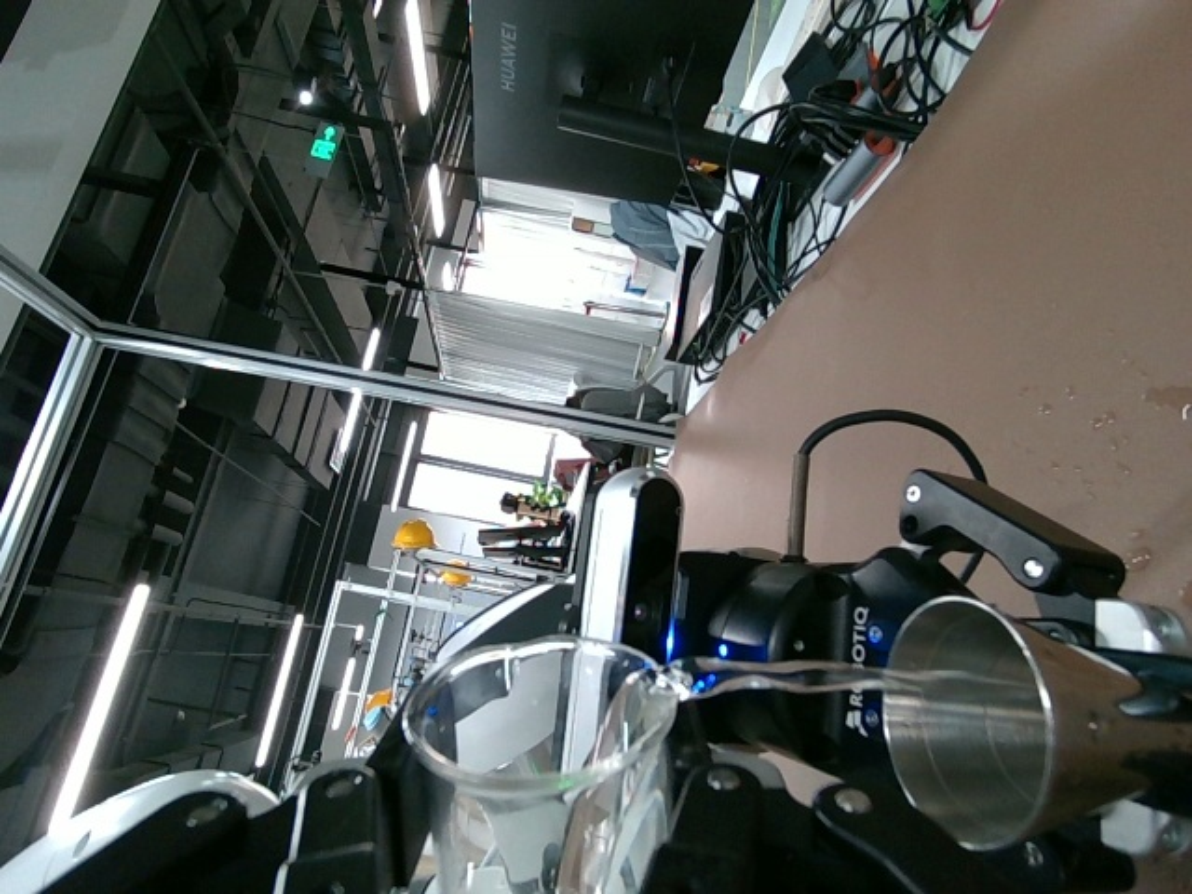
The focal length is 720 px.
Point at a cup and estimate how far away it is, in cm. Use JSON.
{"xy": [541, 734], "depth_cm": 15.9}
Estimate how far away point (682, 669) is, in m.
0.233
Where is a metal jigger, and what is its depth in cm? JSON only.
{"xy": [1019, 744], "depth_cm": 18.2}
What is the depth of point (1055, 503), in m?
0.365
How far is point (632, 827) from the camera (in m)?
0.126
